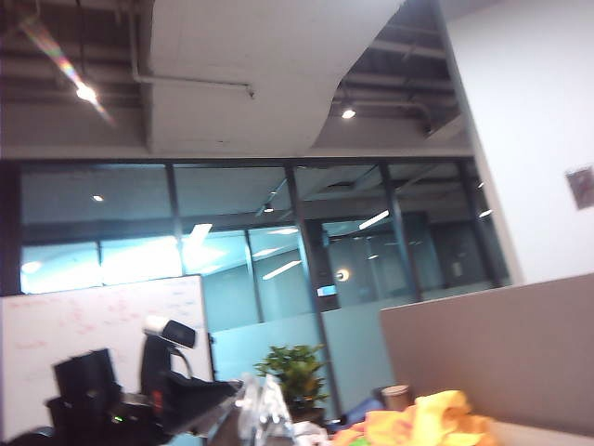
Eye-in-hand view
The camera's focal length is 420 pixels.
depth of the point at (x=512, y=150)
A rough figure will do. Approximately 2.6 metres.
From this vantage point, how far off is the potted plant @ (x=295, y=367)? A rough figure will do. Approximately 1.1 metres.
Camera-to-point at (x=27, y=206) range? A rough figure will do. Approximately 2.9 metres.
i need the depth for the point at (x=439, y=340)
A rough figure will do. Approximately 1.1 metres.
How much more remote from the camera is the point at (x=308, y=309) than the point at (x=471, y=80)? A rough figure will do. Approximately 1.0 metres.
